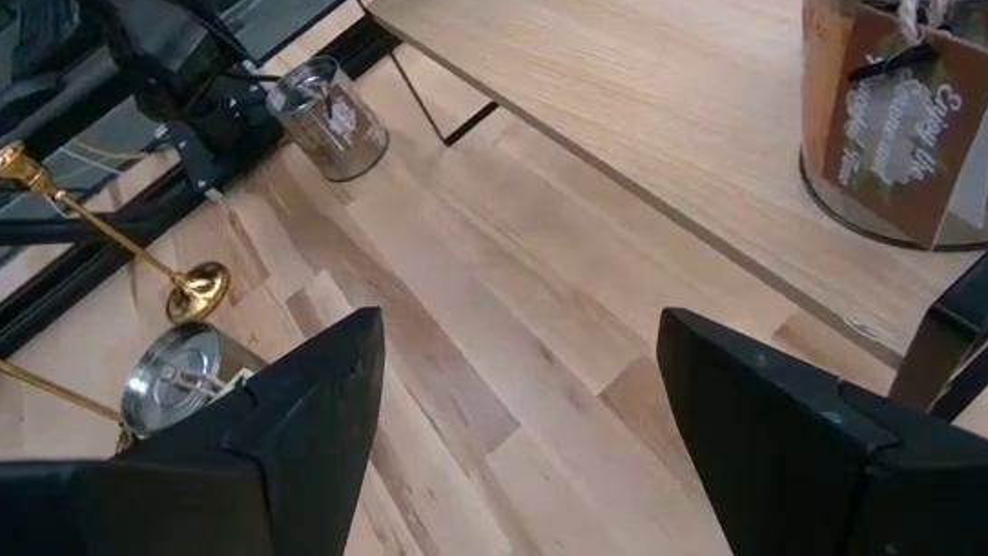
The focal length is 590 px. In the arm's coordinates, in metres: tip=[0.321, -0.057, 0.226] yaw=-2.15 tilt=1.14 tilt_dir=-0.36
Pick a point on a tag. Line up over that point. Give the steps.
Tag: pixel (915, 117)
Going straight down, the gripper lands: below the image
Offset right in the image: about 0.085 m
Offset up in the image: about 0.046 m
Image right, in the arm's axes = (cos(yaw), sin(yaw)) = (cos(-2.15), sin(-2.15)) = (-0.547, -0.837)
Image up, in the arm's axes = (-sin(yaw), cos(yaw)) = (0.837, -0.547)
Move = offset right * image right + offset up * image up = 0.085 * (-0.547, -0.837) + 0.046 * (0.837, -0.547) = (-0.008, -0.096) m
Goal = tip + move = (0.321, -0.057) + (-0.008, -0.096) = (0.313, -0.153) m
Distance to move = sqrt((-0.008)^2 + (-0.096)^2) = 0.096 m
Lined up before the move (within 0.02 m)? 0.096 >= 0.02, so no
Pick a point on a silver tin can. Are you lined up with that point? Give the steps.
Silver tin can: pixel (186, 367)
Going straight down, the gripper lands: below the image
Offset right in the image: about -0.273 m
Offset up in the image: about 0.120 m
Image right, in the arm's axes = (cos(yaw), sin(yaw)) = (cos(-2.15), sin(-2.15)) = (-0.547, -0.837)
Image up, in the arm's axes = (-sin(yaw), cos(yaw)) = (0.837, -0.547)
Move = offset right * image right + offset up * image up = -0.273 * (-0.547, -0.837) + 0.120 * (0.837, -0.547) = (0.250, 0.163) m
Goal = tip + move = (0.321, -0.057) + (0.250, 0.163) = (0.571, 0.106) m
Distance to move = sqrt(0.250^2 + 0.163^2) = 0.298 m
Lined up (within 0.02 m)? 0.298 >= 0.02, so no
